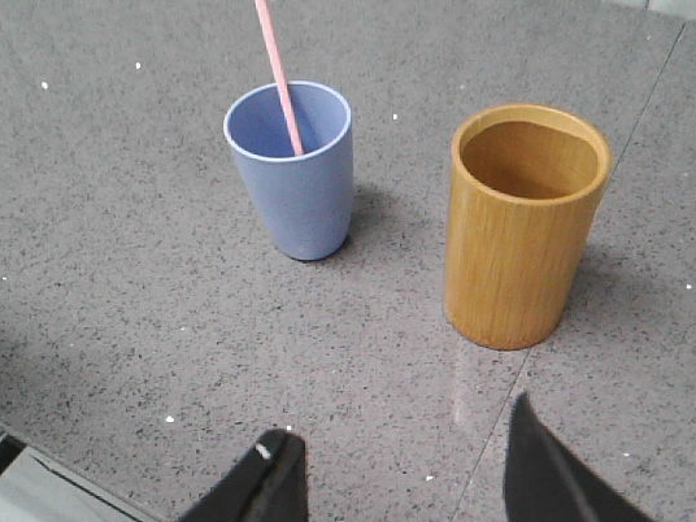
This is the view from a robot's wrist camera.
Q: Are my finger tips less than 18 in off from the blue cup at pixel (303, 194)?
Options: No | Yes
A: Yes
